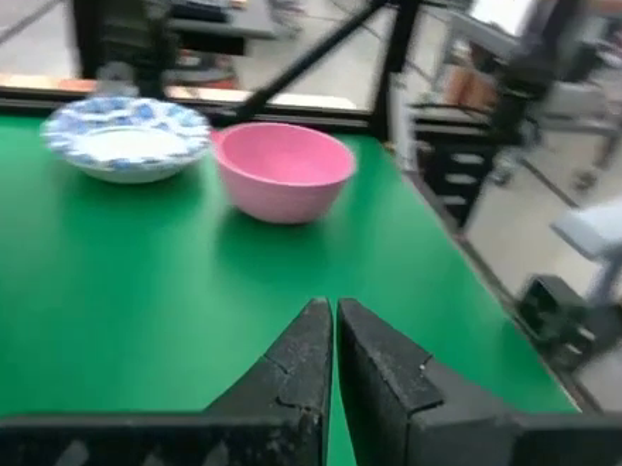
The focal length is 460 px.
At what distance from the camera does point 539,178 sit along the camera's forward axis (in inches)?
116.15

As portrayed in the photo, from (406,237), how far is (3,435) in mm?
509

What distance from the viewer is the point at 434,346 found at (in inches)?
15.47

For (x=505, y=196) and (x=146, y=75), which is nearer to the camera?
(x=146, y=75)

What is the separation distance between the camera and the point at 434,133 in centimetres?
77.5

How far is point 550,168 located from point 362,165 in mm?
2875

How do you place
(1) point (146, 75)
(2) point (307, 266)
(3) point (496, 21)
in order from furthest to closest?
(3) point (496, 21)
(1) point (146, 75)
(2) point (307, 266)

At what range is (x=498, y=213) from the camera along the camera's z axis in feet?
8.15

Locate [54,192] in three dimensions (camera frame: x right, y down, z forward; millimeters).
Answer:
(-277, -43, 482)

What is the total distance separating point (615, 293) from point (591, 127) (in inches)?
97.56

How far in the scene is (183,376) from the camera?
326 mm

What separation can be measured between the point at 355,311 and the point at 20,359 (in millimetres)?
315

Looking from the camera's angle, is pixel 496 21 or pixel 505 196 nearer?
pixel 505 196

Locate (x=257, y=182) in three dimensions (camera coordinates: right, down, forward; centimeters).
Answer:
(-5.1, -4.8, 43.7)

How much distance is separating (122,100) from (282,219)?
0.29 m

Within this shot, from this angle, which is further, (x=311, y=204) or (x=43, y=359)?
(x=311, y=204)

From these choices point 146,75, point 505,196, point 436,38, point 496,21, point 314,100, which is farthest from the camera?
point 436,38

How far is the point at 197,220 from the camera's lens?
0.48 meters

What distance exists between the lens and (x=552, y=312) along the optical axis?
39.9cm

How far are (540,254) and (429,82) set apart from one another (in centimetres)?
193.2

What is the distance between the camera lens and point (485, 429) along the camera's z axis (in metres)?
0.04

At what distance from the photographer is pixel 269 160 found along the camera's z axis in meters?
0.55

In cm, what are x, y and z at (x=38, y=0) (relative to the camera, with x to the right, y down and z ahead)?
(-236.3, -201.7, 385.7)
